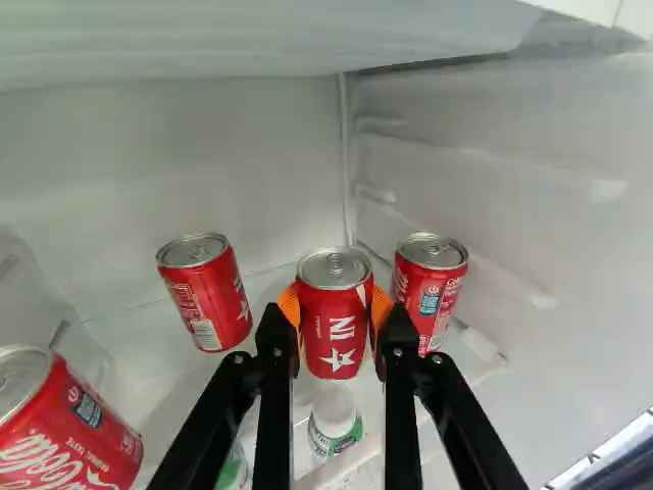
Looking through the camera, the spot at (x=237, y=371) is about 4.6 in away.
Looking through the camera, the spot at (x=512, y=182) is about 7.0 in away.
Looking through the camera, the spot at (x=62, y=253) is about 10.1 in away.
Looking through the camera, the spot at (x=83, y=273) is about 10.7 in away.
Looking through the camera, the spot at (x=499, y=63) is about 6.3 in away.
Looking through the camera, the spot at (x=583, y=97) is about 5.2 in away.
